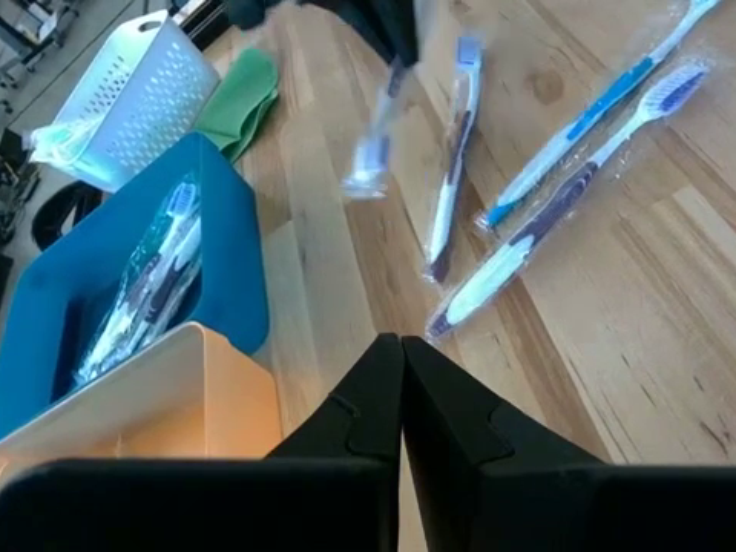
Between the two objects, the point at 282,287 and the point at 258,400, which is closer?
the point at 258,400

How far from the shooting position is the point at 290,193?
0.400 metres

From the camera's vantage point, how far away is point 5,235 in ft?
11.459

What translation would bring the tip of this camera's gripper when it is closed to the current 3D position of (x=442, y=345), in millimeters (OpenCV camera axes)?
(33, 17, 157)

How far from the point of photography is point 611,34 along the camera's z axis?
29.5 centimetres

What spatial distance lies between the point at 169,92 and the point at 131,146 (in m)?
0.070

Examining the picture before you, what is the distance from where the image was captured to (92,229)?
0.445 metres

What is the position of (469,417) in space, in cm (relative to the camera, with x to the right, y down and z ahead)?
(1.4, 2.0, 6.9)

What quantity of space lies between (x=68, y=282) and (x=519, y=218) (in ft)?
1.449

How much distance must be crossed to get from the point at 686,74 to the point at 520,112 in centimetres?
8.7

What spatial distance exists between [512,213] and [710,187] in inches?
3.56

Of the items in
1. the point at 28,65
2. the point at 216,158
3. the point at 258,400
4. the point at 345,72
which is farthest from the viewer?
the point at 28,65

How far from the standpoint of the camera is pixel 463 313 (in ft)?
0.845

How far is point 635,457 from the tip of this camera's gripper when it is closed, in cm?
14.3

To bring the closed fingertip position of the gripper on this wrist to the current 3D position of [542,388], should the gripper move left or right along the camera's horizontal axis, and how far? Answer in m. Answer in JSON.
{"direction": "right", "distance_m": 0.073}

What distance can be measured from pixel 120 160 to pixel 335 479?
21.25 inches

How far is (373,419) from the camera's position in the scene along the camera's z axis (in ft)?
0.222

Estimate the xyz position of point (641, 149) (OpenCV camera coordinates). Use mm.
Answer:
(138, -64, 253)

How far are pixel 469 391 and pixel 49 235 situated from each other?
25.42 inches

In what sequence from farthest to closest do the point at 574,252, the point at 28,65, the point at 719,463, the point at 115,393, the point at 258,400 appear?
the point at 28,65 > the point at 115,393 > the point at 258,400 > the point at 574,252 > the point at 719,463

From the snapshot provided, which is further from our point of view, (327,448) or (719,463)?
(719,463)

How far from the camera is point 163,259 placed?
40.6 centimetres

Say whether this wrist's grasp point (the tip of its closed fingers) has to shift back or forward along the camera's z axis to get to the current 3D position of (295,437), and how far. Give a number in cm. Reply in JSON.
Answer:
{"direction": "back", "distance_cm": 4.6}

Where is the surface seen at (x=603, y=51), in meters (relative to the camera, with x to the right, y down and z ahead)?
(0.137, -0.131, 0.292)

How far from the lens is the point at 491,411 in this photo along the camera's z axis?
7.1 cm

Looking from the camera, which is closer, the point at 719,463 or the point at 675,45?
the point at 719,463

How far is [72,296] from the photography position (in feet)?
1.632
